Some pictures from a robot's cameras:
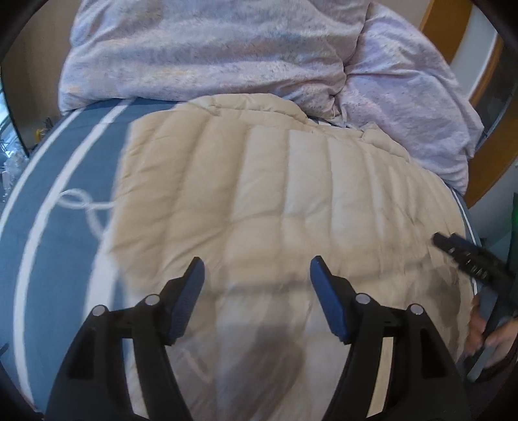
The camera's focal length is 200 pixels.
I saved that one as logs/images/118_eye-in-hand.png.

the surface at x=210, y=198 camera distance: 16.3 centimetres.
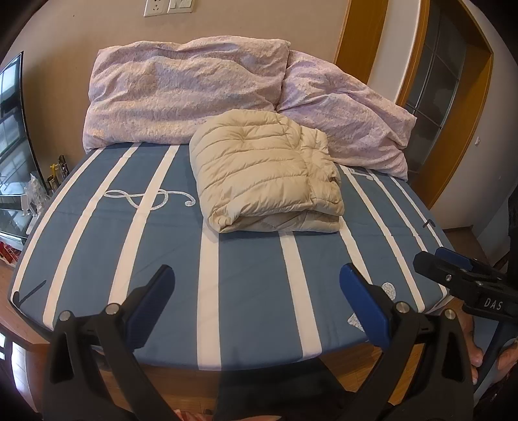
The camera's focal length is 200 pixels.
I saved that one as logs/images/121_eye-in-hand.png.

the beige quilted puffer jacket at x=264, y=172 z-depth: 31.7 centimetres.
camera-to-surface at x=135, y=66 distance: 38.0 centimetres.
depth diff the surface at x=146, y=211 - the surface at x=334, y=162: -27.9 centimetres.
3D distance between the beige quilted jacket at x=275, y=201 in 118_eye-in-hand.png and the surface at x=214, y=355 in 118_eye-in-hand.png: 13.1 centimetres.
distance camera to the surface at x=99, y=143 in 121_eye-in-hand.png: 44.6 centimetres.
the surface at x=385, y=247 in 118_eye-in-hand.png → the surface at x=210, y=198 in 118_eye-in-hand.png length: 17.1 centimetres.
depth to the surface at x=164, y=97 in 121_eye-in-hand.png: 45.1 centimetres.
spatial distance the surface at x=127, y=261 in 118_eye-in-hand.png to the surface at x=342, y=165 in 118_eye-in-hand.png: 21.1 centimetres.
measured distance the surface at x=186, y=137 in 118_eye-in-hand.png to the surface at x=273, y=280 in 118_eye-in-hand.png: 14.5 centimetres.
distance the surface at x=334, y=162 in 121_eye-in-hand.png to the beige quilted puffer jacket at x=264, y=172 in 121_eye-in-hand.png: 38.8 centimetres.
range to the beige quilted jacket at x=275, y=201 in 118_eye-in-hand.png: 17.2 centimetres.
